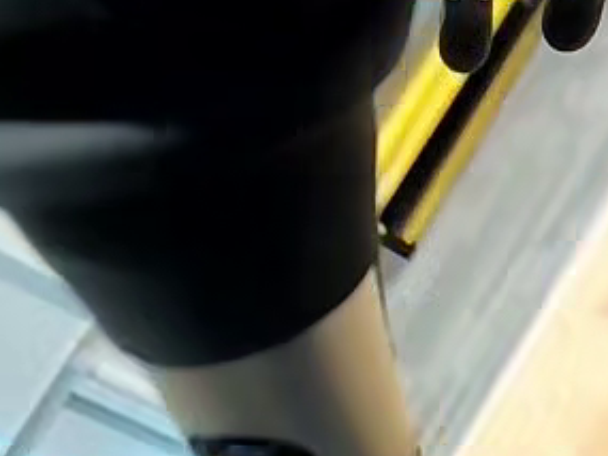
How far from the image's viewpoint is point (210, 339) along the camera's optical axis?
0.210 feet

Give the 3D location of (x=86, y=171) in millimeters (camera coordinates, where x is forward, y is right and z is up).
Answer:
(54, -17, 5)

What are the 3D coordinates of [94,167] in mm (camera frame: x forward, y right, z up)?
(54, -16, 5)

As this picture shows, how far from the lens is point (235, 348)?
0.064 m

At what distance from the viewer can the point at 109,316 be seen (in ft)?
0.218

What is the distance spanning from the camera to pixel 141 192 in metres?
0.055

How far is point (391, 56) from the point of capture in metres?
0.058

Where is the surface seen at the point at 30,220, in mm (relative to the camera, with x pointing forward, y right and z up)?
(59, -22, 1)

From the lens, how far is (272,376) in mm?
66

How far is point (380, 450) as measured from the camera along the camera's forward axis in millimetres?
78

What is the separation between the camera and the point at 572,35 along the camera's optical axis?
0.130 meters

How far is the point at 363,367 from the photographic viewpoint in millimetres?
72
